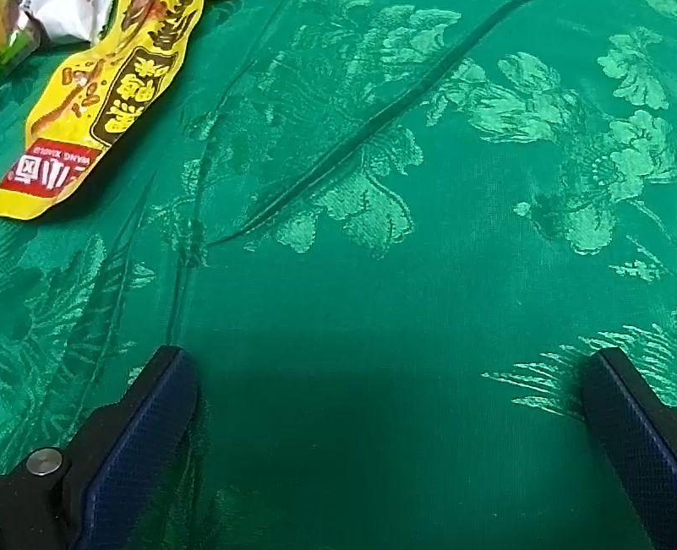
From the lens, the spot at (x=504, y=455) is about one hundred six millimetres away.
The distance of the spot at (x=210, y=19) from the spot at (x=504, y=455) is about one hundred ninety-one millimetres.
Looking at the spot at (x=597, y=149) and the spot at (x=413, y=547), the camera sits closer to the spot at (x=413, y=547).
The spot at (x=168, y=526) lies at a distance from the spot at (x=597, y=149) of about one hundred fifty-six millimetres.
